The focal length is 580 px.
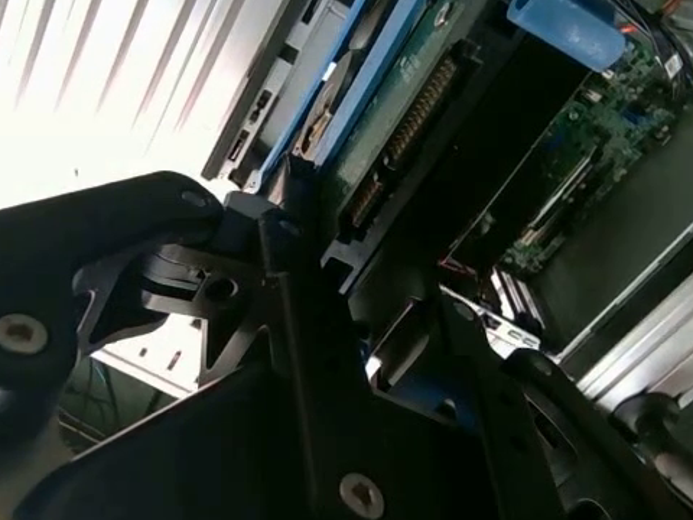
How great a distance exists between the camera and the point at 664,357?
27.77 inches

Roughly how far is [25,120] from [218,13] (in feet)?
0.79

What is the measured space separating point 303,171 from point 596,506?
10.2 centimetres

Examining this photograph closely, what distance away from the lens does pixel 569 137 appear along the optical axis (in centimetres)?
54.3

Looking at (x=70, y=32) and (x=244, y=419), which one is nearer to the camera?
(x=244, y=419)

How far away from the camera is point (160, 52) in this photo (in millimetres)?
545

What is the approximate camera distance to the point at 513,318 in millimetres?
506

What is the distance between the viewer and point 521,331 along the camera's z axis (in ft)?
1.58

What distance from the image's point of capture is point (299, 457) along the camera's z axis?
0.228 feet

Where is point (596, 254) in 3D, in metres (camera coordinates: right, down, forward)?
(0.234, -0.005, 0.549)

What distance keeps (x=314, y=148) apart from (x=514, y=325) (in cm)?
35.0

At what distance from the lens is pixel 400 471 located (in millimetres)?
73

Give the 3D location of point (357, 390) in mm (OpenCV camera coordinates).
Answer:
(1, 18, 81)

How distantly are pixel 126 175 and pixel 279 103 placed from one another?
27.8 centimetres

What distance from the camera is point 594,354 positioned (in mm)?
490

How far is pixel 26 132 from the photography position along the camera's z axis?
58.7cm

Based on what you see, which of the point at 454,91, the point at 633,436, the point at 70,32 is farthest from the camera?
the point at 633,436

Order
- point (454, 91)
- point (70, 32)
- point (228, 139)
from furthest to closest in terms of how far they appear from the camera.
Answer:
point (70, 32) > point (228, 139) > point (454, 91)

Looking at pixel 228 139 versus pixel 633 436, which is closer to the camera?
pixel 228 139

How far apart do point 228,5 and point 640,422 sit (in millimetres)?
683

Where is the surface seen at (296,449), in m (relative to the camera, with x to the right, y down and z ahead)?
(-0.006, 0.023, 0.071)

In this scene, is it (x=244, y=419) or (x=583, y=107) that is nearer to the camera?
(x=244, y=419)

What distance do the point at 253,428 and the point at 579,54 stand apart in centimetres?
8.5
